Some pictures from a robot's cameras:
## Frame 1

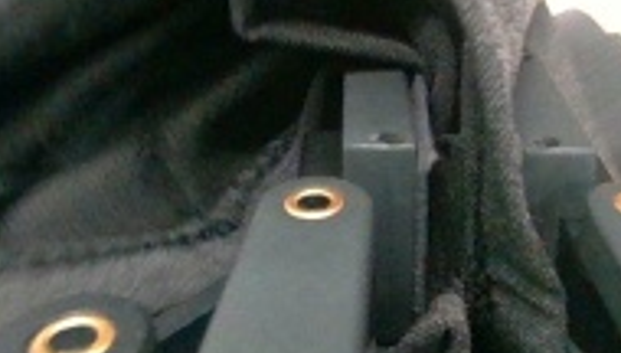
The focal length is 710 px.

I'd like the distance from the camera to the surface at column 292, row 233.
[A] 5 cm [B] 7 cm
[B]
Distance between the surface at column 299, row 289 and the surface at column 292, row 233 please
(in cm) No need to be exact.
1 cm
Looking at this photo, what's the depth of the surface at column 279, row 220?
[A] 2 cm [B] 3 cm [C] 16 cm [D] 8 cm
[D]
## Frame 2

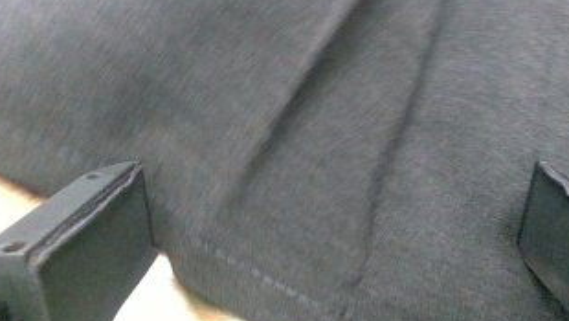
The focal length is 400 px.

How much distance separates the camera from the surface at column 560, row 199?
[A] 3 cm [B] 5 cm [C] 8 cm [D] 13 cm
[C]
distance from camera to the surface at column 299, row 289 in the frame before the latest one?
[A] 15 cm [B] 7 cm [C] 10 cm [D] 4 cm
[B]
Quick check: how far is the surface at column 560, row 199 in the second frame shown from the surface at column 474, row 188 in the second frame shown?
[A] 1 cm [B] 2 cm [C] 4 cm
[B]
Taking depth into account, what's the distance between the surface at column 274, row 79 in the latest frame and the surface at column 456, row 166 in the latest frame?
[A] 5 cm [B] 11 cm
[A]
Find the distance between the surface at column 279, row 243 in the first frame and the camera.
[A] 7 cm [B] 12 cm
[A]
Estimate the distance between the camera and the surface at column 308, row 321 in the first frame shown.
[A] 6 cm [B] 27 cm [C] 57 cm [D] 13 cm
[A]
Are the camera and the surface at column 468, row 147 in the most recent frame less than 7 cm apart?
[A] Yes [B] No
[B]
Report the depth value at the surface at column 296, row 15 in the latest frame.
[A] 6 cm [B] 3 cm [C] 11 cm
[C]
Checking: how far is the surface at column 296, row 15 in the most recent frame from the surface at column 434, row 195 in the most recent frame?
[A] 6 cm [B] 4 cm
[A]
